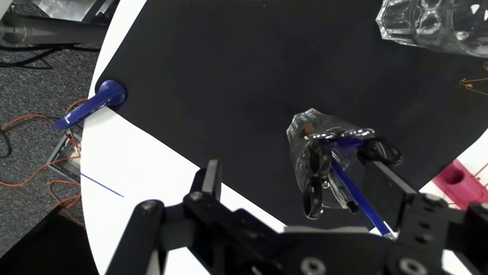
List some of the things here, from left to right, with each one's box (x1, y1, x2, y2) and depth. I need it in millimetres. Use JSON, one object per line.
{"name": "blue clamp", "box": [56, 80, 127, 131], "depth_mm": 305}
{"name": "black mat", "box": [100, 0, 488, 228], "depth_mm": 317}
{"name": "clear glass cup", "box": [376, 0, 488, 58], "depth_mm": 257}
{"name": "pink plastic object", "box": [432, 159, 488, 210], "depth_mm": 352}

